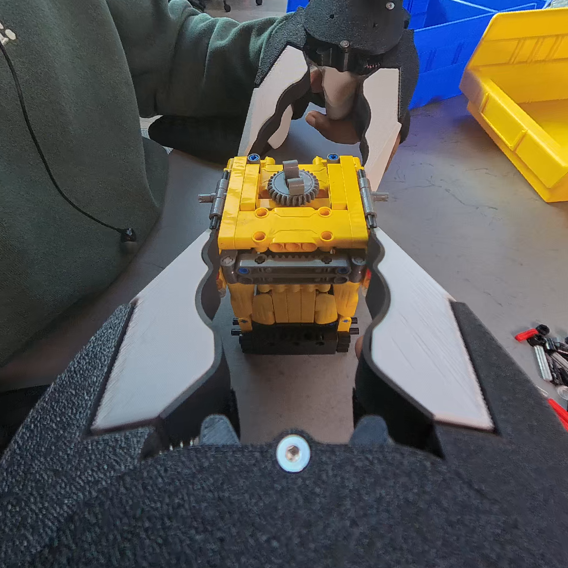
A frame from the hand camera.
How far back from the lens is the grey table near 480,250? I'd estimate 25.9 centimeters.
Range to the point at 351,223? Estimated at 14.4 centimeters.
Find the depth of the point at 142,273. It's roughly 26.7 centimeters from the lens.
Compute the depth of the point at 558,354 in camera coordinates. I'd say 20.3 centimeters.
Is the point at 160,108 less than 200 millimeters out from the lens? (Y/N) N
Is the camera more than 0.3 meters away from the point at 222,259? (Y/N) N
